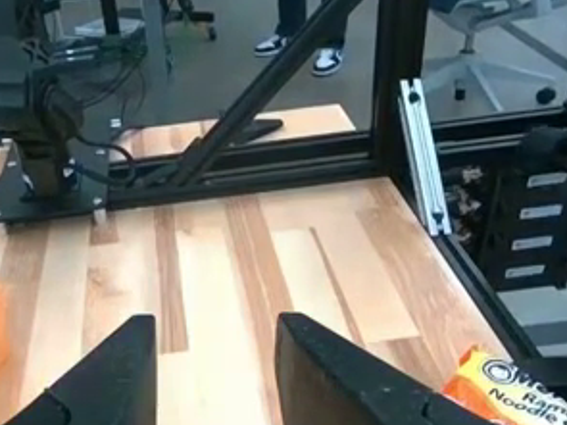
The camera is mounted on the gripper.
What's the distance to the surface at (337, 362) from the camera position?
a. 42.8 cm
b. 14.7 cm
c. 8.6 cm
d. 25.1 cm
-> c
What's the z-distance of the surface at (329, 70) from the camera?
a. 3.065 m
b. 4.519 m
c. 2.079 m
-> a
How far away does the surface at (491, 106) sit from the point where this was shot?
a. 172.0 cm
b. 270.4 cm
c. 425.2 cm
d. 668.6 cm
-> b
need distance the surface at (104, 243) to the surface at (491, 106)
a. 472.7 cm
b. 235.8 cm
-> b
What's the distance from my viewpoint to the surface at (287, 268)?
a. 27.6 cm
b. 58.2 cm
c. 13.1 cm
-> b
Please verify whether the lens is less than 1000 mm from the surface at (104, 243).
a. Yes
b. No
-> a
